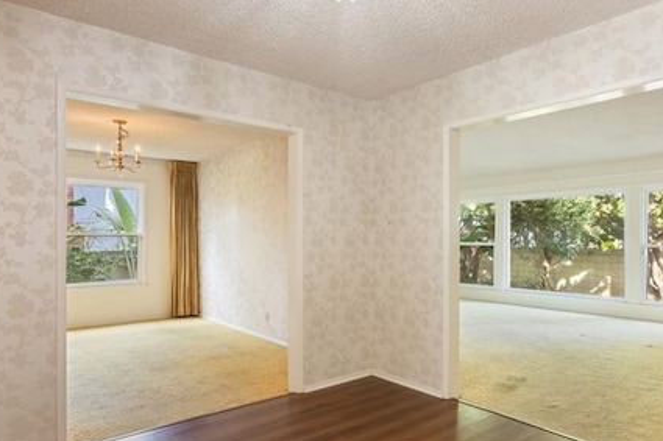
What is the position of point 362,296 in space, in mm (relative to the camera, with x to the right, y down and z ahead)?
(282, 674, 3955)

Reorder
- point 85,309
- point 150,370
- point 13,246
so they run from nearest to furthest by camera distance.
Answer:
point 13,246 → point 150,370 → point 85,309

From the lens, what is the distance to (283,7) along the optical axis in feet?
8.12

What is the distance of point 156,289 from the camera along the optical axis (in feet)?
23.1

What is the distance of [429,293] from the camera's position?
3.51 m

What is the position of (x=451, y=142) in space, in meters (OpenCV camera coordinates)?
(0.92, -0.59, 3.44)

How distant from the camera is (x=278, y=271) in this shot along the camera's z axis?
17.7 feet

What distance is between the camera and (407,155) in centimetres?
374

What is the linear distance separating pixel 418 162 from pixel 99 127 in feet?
11.6

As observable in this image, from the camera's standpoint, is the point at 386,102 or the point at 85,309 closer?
the point at 386,102

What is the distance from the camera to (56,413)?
256cm

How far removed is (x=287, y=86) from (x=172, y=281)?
4599 mm

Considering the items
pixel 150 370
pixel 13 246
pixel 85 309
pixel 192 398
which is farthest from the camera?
pixel 85 309

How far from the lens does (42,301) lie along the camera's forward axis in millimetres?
2557

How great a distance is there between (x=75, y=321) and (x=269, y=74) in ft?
15.7

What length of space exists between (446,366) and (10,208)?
296cm

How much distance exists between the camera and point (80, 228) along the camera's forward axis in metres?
6.55

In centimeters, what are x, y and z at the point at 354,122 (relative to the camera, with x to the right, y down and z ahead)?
(21, -86, 399)

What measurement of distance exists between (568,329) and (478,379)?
2.77 meters

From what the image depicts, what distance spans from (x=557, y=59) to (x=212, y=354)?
408cm

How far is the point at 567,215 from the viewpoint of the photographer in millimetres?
7800

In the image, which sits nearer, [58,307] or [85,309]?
[58,307]

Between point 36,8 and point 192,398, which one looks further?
point 192,398
